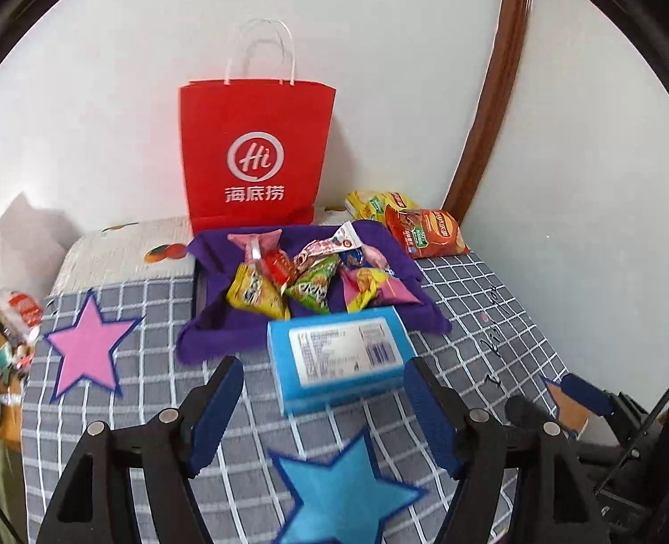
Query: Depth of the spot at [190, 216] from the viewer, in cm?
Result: 40.7 centimeters
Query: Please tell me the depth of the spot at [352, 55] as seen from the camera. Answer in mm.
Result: 407 millimeters
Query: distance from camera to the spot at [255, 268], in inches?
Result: 14.3 inches
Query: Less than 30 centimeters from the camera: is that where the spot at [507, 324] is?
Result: nope
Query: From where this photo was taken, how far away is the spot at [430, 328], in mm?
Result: 390 millimeters
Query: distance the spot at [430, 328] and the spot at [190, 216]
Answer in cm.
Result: 42.4 centimeters
